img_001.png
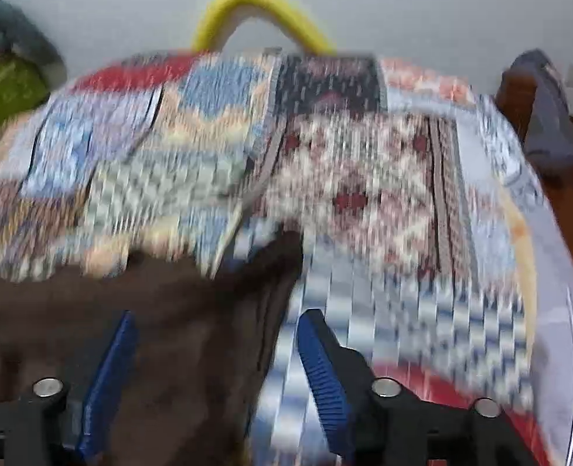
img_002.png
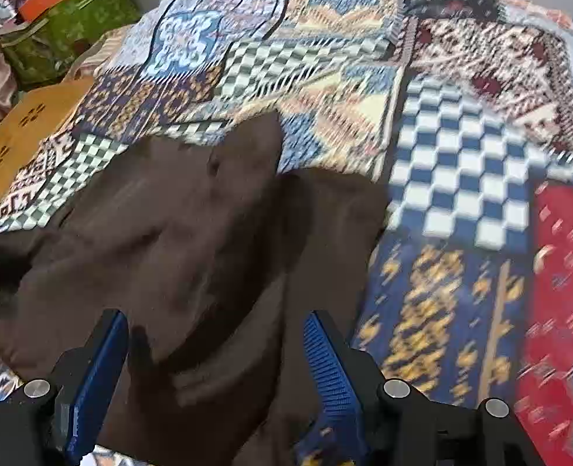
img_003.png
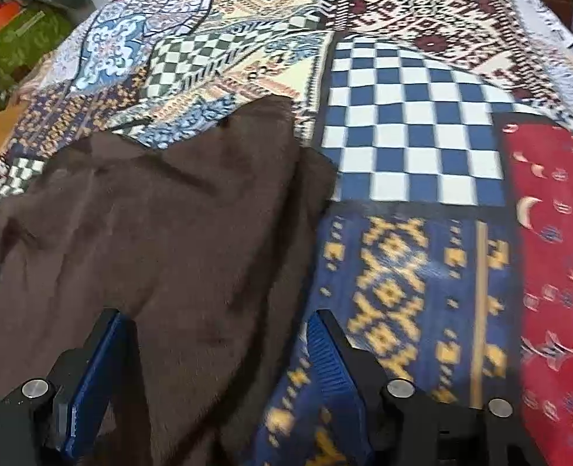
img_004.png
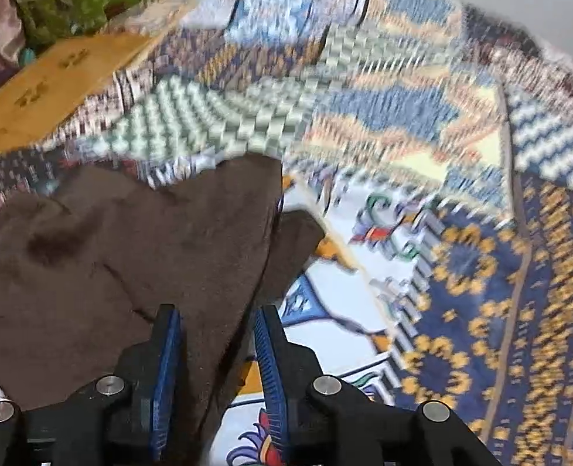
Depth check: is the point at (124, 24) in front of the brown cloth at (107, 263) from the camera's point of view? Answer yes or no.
No
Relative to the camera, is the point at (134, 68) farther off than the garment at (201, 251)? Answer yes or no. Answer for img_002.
Yes
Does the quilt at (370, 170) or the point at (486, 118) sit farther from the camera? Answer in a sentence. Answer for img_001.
Between the point at (486, 118) and the quilt at (370, 170), the one that lies farther from the camera is the point at (486, 118).
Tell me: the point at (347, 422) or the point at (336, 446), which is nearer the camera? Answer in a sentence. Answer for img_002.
The point at (347, 422) and the point at (336, 446) differ in depth, and the closer of them is the point at (347, 422).
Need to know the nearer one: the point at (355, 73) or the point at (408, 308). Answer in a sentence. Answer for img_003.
The point at (355, 73) and the point at (408, 308) differ in depth, and the closer of them is the point at (408, 308).
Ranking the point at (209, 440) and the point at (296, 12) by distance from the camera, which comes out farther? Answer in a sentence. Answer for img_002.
Of the point at (209, 440) and the point at (296, 12), the one with the larger depth is the point at (296, 12).
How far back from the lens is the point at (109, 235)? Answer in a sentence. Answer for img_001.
From the lens, the point at (109, 235) is about 35.2 cm away.
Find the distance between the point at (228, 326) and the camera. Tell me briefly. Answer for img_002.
The point at (228, 326) sits 14.3 cm from the camera.
